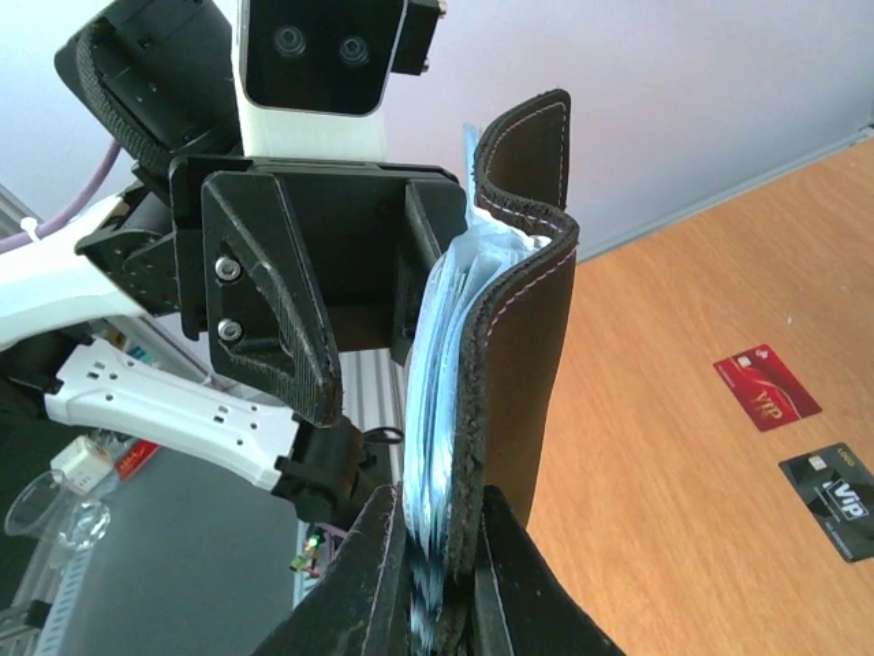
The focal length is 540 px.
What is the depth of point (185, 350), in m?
0.797
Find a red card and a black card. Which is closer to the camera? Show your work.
Red card: at (762, 383), depth ≈ 49.5 cm
Black card: at (829, 479), depth ≈ 42.2 cm
Depths: 42.2 < 49.5
Closer: black card
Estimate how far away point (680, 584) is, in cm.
41.8
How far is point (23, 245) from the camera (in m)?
0.334
